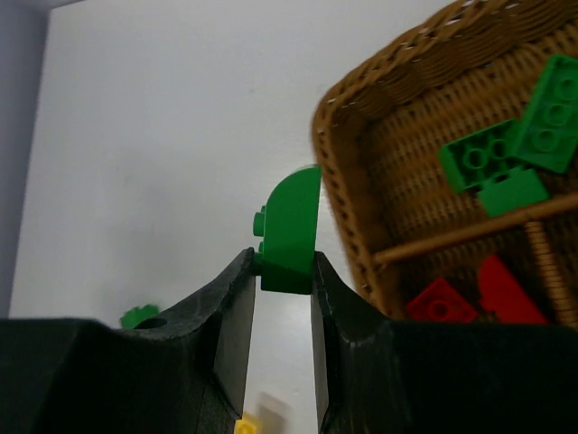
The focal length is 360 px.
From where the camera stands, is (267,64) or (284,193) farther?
(267,64)

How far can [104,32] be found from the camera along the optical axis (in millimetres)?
509

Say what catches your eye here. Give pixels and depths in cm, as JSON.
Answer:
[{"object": "rounded green brick", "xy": [291, 226], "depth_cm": 13.5}]

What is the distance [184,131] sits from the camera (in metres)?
0.41

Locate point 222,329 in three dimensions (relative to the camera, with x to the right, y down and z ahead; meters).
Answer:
(-0.017, 0.026, 0.082)

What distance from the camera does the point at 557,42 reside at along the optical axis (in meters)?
0.22

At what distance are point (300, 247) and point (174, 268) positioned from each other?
0.31 metres

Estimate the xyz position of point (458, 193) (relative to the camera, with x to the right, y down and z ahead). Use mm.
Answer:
(114, -15, 249)

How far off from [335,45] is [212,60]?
15.1 cm

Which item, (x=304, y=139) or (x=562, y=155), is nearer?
(x=562, y=155)

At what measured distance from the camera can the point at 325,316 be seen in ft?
0.27

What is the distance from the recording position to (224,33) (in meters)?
0.38

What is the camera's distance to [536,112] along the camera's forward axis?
21.1 cm

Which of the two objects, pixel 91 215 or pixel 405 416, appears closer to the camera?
pixel 405 416

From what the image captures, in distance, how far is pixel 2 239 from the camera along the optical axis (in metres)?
0.65

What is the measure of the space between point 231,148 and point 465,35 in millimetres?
234

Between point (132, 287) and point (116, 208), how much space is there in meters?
0.11

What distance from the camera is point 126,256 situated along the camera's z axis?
1.498 ft
